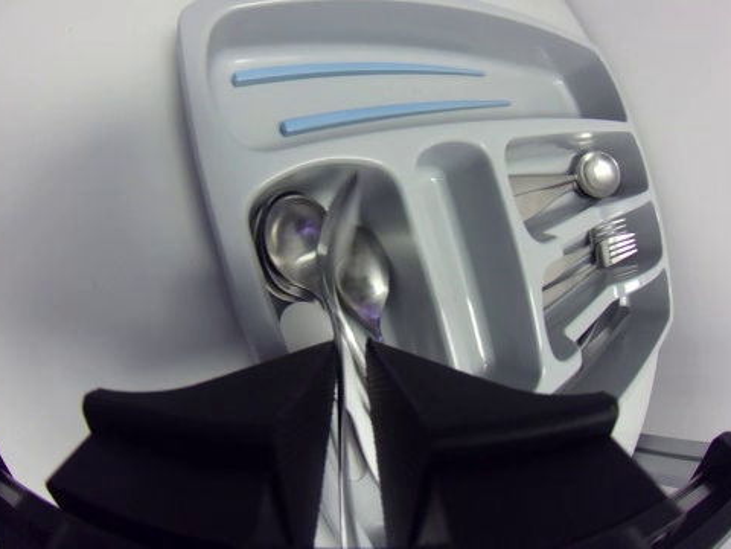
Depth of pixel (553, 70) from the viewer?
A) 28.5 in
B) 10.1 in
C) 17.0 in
B) 10.1 in
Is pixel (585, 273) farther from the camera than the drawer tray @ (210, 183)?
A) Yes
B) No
A) Yes
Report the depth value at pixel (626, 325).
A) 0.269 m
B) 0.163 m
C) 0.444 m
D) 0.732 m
A) 0.269 m
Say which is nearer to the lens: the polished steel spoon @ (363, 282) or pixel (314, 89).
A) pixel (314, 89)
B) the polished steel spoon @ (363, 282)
B) the polished steel spoon @ (363, 282)
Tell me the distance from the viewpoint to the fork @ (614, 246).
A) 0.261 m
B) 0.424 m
A) 0.261 m
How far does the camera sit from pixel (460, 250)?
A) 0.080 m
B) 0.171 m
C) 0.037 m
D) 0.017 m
B) 0.171 m
